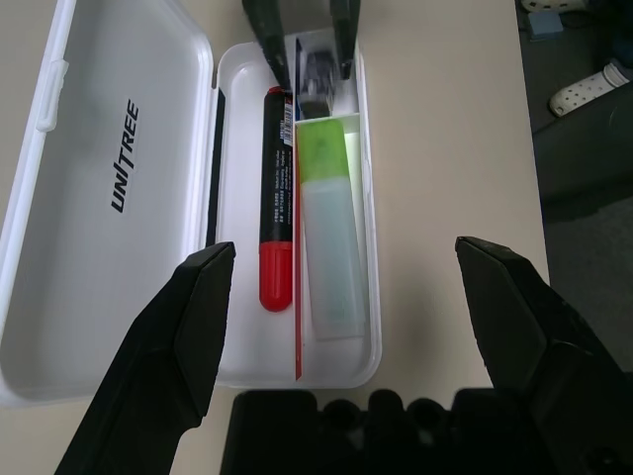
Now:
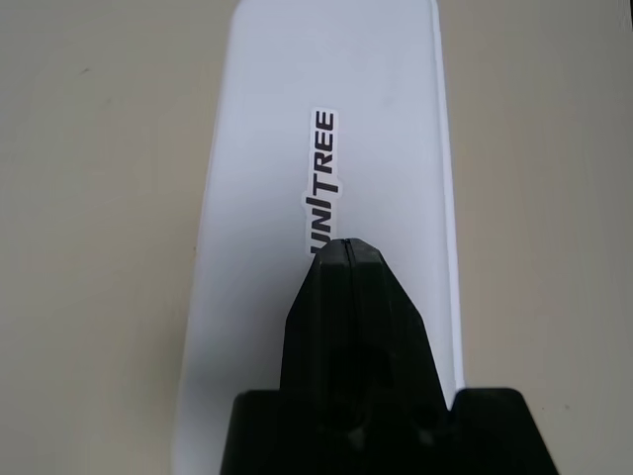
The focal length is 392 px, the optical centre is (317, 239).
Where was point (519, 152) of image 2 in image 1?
[432, 129]
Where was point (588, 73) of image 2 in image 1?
[481, 62]
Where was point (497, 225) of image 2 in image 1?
[419, 185]
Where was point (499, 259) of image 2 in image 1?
[422, 209]
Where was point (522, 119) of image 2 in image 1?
[433, 104]
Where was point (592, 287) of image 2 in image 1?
[490, 219]
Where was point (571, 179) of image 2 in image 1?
[471, 143]
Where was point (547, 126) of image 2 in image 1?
[452, 106]
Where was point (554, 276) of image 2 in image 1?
[462, 215]
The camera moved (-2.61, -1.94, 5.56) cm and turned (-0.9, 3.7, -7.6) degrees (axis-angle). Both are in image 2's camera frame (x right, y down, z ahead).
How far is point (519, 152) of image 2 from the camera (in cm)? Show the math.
Same point in image 1: (432, 129)
Lens distortion: small
With the camera's turn undone = (432, 129) rotated by (0.9, -3.7, 7.6) degrees = (419, 139)
Parallax in x = 419 - 519 = -100 px
Pixels from centre = 419 - 317 = 102 px
Depth = (focal length * move right - pixels from centre * move ahead) / parallax = (392 * (-2.61) - 102 * 5.56) / (-100) = (-1023.12 - 567.12) / (-100) = -1590.24 / (-100) = 15.9 cm
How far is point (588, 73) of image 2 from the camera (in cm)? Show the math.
Same point in image 1: (481, 62)
Lens distortion: small
With the camera's turn undone = (481, 62) rotated by (0.9, -3.7, 7.6) degrees = (475, 81)
Parallax in x = 475 - 588 = -113 px
Pixels from centre = 475 - 317 = 158 px
Depth = (focal length * move right - pixels from centre * move ahead) / parallax = (392 * (-2.61) - 158 * 5.56) / (-113) = (-1023.12 - 878.48) / (-113) = -1901.6 / (-113) = 16.8 cm
